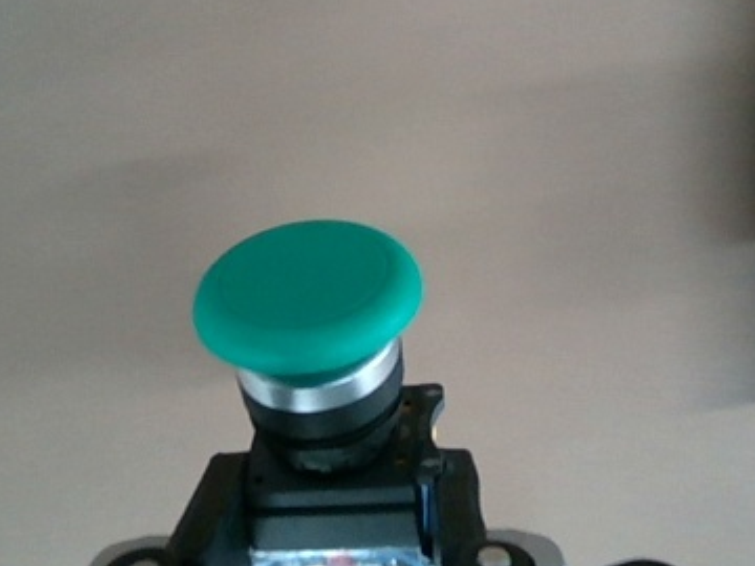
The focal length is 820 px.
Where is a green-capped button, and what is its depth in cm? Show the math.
Location: (305, 300)
Endpoints: (195, 326), (419, 271)
Size in pixels = sqrt((419 - 195)**2 + (326 - 271)**2) = 231 px
Real size ~ 3.6 cm
Depth = focal length * real size / size in pixels = 820 * 3.6 / 231 = 12.8 cm
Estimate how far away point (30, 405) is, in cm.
28.4
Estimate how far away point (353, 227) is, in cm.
13.9
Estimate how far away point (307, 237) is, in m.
0.14
